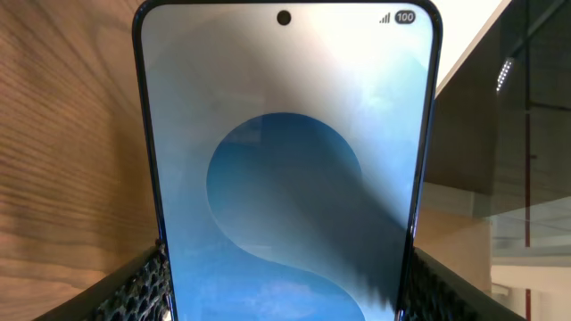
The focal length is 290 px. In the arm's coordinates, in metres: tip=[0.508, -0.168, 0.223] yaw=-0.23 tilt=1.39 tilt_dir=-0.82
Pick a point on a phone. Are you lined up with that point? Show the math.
Phone: at (286, 178)
Spot straight below the gripper: (284, 263)
Error right in the image ≈ 0.017 m
Error up in the image ≈ 0.028 m
Image right, in the arm's axes = (cos(yaw), sin(yaw)) = (cos(-0.23), sin(-0.23)) = (0.974, -0.228)
Image up, in the arm's axes = (-sin(yaw), cos(yaw)) = (0.228, 0.974)
Move = error right * image right + error up * image up = 0.017 * (0.974, -0.228) + 0.028 * (0.228, 0.974) = (0.023, 0.023) m
New position = tip + move = (0.508, -0.168) + (0.023, 0.023) = (0.531, -0.145) m
Distance to move = sqrt(0.023^2 + 0.023^2) = 0.033 m
Lined up (within 0.02 m)? 0.033 >= 0.02, so no
